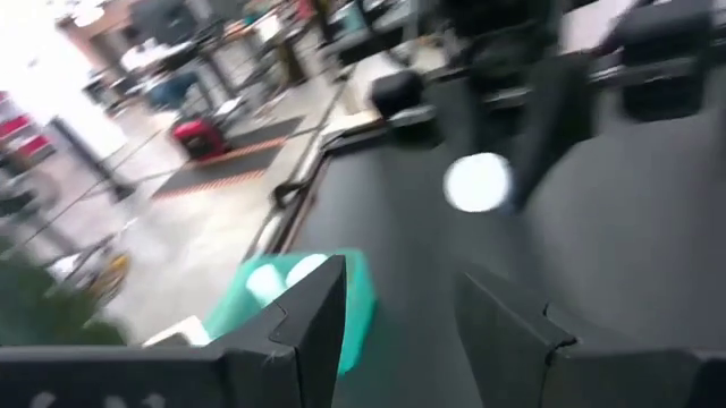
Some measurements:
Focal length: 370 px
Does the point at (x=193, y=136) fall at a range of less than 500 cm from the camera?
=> Yes
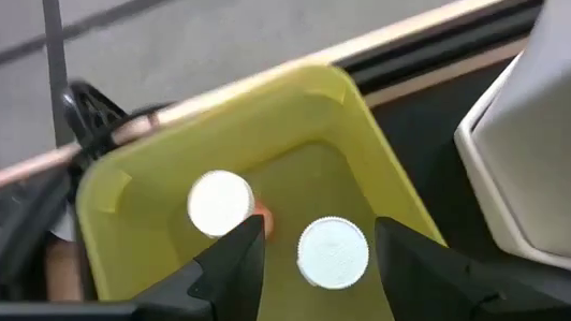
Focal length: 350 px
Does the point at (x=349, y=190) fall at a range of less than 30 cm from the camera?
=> Yes
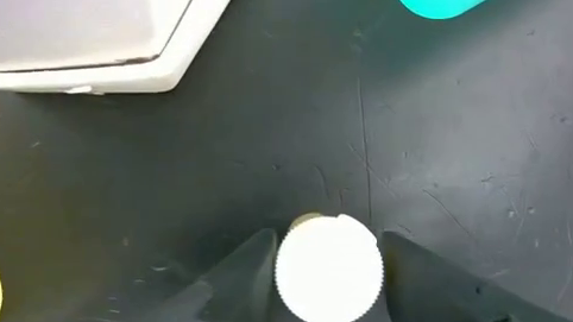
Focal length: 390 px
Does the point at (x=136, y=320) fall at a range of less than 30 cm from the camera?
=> Yes
